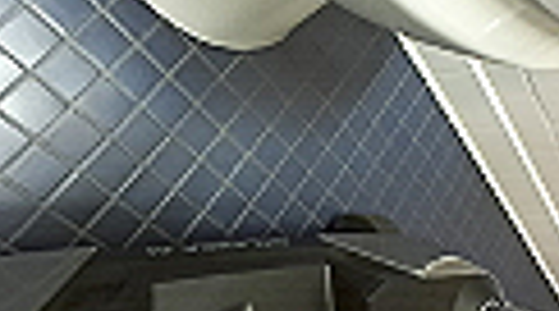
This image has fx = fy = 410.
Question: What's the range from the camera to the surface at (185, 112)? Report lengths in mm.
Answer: I'd estimate 569 mm.

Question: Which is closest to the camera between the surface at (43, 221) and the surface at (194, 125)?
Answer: The surface at (43, 221) is the nearer one.

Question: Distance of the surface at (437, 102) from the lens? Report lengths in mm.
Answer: 867 mm, roughly.

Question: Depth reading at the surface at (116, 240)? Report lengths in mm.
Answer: Around 524 mm.

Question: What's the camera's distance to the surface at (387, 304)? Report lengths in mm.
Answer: 382 mm.

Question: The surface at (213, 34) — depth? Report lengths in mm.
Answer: I'd say 548 mm.

